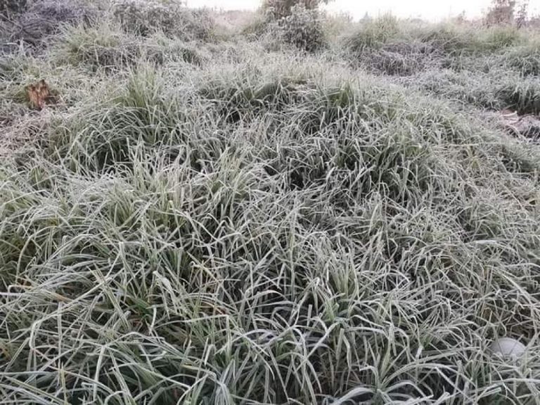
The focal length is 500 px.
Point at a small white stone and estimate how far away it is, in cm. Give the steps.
Location: (508, 347)
Opposite edges: (491, 345), (524, 349)
Size in pixels = √((524 − 491)² + (349 − 345)²) = 33 px
Actual size ≈ 11.0 cm
Depth = focal length × actual size ÷ size in pixels = 500 × 11.0 ÷ 33 = 166.7 cm
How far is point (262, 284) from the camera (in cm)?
166.9
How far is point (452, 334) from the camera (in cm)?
162.8
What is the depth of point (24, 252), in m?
1.722
